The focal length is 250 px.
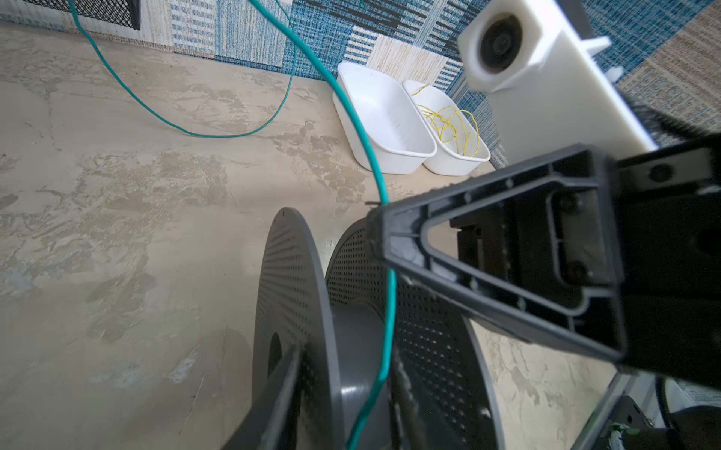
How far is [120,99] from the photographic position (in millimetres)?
337

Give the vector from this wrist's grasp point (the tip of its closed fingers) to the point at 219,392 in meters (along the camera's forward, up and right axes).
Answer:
(0.124, -0.090, -0.109)

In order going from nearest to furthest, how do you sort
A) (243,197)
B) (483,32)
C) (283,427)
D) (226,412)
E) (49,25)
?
(283,427)
(483,32)
(226,412)
(243,197)
(49,25)

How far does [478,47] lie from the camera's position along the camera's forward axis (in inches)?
4.92

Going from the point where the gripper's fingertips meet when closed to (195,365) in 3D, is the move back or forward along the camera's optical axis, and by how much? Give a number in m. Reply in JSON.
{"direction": "forward", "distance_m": 0.127}

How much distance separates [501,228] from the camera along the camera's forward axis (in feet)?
0.337

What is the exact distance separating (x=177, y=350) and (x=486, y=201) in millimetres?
265

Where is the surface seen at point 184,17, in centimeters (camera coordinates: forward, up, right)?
(42.8, 31.7, -27.4)

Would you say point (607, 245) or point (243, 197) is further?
point (243, 197)

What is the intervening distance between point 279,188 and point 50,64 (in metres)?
0.323

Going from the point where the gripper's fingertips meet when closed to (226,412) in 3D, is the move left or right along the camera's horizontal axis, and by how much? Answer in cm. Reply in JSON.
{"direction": "left", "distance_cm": 10.0}

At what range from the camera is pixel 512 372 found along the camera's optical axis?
13.77 inches

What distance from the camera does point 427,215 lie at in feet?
0.260

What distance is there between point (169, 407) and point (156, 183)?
0.218m

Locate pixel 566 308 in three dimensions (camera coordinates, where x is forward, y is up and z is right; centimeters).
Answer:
(7.7, -2.6, 6.8)

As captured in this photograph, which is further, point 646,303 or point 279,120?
point 279,120

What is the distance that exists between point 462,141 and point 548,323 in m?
0.622

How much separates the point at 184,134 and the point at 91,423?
298mm

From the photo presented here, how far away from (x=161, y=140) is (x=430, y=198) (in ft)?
1.227

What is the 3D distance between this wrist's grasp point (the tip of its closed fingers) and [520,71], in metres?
0.136

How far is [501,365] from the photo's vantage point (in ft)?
1.143

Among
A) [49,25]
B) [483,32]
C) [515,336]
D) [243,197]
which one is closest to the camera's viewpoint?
[515,336]

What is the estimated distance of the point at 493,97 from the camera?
13.1 cm

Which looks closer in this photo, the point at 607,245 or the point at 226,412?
the point at 607,245

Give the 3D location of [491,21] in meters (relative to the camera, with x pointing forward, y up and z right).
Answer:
(0.117, 0.085, 0.068)

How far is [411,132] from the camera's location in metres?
0.543

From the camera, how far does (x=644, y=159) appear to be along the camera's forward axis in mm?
89
